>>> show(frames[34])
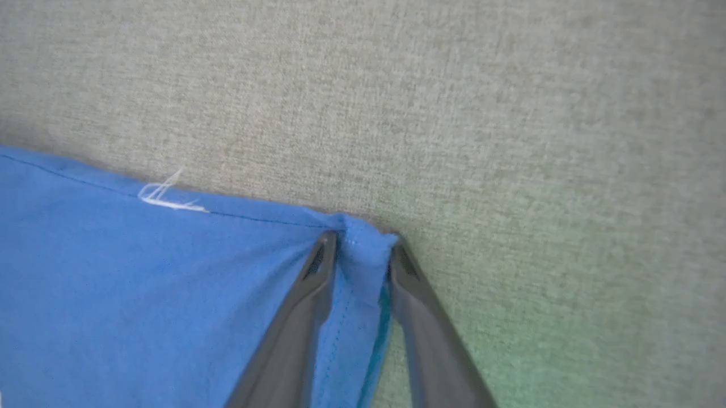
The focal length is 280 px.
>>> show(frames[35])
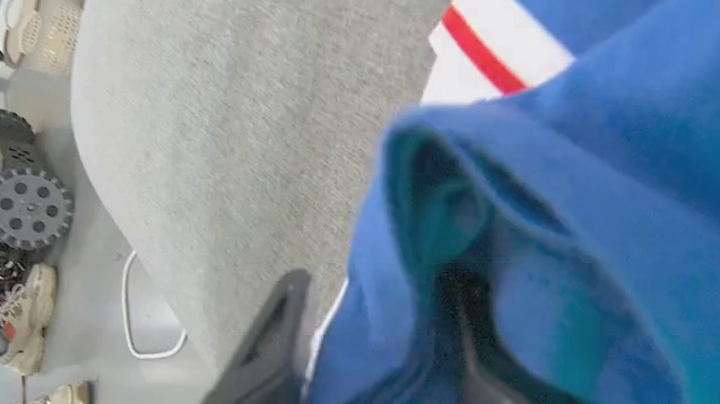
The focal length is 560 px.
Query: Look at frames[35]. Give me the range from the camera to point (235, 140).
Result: 23.7 centimeters
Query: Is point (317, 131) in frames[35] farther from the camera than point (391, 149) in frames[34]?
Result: yes
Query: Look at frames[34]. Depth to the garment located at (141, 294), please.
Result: 10.6 centimeters
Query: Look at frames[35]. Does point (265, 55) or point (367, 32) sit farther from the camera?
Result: point (265, 55)
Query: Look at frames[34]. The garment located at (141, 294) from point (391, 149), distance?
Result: 10.9 centimeters
